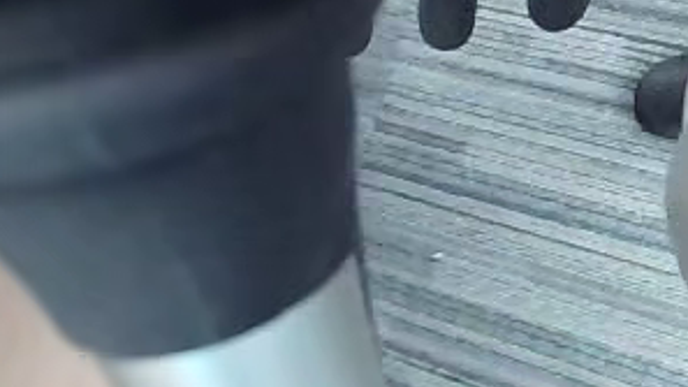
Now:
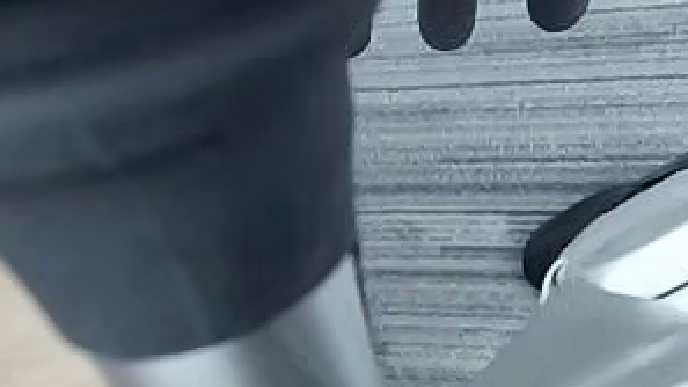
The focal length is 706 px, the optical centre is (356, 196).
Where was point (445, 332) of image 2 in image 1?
[527, 145]
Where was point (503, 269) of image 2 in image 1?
[606, 95]
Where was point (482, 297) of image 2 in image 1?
[576, 119]
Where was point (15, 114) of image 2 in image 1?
on the gripper
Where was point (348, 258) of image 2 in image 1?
on the gripper
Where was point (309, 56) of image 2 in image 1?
on the gripper
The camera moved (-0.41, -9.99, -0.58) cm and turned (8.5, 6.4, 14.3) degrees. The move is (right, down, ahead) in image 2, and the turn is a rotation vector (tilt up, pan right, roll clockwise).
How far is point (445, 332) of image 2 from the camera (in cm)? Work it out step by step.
Match in image 1: (527, 145)
Lens distortion: small
Corrected for the turn = (527, 145) rotated by (-8.5, -6.4, -14.3) degrees = (441, 219)
Parallax in y = 219 - 332 = -113 px
Pixels from centre = 219 - 196 = 23 px
Depth = (focal length × move down - pixels from centre × move ahead) / parallax = (706 × (-9.99) - 23 × (-0.58)) / (-113) = (-7052.94 - (-13.34)) / (-113) = -7039.6 / (-113) = 62.3 cm
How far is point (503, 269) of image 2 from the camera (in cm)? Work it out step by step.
Match in image 1: (606, 95)
Lens distortion: small
Corrected for the turn = (606, 95) rotated by (-8.5, -6.4, -14.3) degrees = (500, 155)
Parallax in y = 155 - 269 = -114 px
Pixels from centre = 155 - 196 = -41 px
Depth = (focal length × move down - pixels from centre × move ahead) / parallax = (706 × (-9.99) - (-41) × (-0.58)) / (-114) = (-7052.94 - 23.78) / (-114) = -7076.72 / (-114) = 62.1 cm
